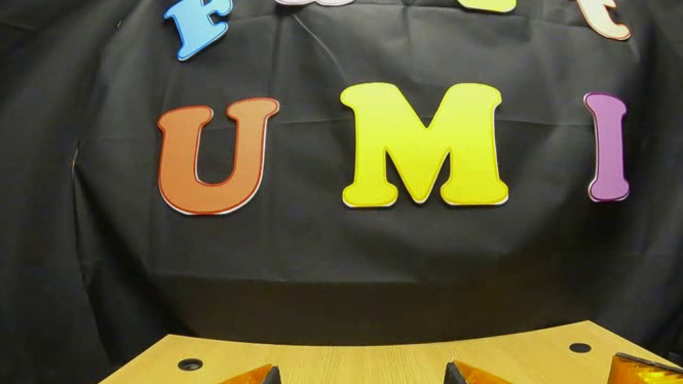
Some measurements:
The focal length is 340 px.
Q1. Depth estimate for the spot at (323, 2), please. Write numbers in words.
A1. Seventy centimetres.

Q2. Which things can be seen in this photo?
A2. Colourful letters, a black cloth, a light wooden tabletop with dark round spots, and orange and black gripper parts are in view.

Q3. Estimate the camera's range to the spot at (522, 126). Write numbers in words.
A3. Sixty-one centimetres.

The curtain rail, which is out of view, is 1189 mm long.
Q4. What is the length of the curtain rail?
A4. 1189 mm

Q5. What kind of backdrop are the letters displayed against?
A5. They are displayed against a wrinkled black cloth.

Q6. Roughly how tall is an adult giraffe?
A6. An adult giraffe is roughly 4.3 to 5.5 metres tall.

Q7. Are the camera and the desk seen at (391, 381) separated by more than 20 centimetres? Reply YES or NO.
A7. YES.

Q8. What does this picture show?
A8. Colourful letters, including an orange U, a yellow M and a purple I, are displayed on a black cloth backdrop behind a light wooden surface.

